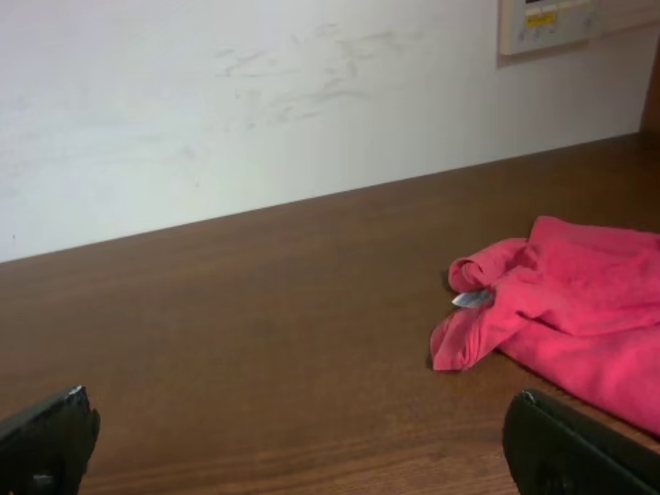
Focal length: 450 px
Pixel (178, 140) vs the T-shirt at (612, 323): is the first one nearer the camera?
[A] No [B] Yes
[A]

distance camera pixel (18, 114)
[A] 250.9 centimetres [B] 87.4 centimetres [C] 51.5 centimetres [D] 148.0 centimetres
[C]

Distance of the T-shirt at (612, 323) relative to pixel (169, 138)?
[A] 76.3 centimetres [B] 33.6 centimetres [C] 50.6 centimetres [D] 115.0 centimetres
[C]

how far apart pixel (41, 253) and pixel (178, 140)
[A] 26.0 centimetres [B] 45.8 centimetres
[A]

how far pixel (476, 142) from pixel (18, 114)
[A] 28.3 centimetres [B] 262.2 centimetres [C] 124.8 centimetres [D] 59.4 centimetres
[D]

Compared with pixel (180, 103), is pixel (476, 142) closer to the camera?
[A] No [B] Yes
[A]

